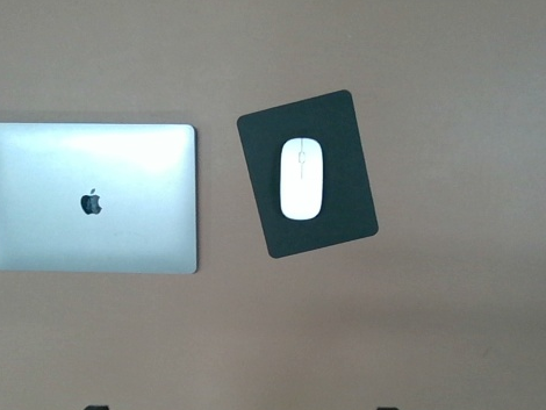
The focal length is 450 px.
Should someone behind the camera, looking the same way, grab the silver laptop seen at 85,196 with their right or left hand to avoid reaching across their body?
left
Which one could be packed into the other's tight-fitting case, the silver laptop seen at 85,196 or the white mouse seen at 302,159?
the white mouse
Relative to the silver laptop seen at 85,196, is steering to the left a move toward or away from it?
toward
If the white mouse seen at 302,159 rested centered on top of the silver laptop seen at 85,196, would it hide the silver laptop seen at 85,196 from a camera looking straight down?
no
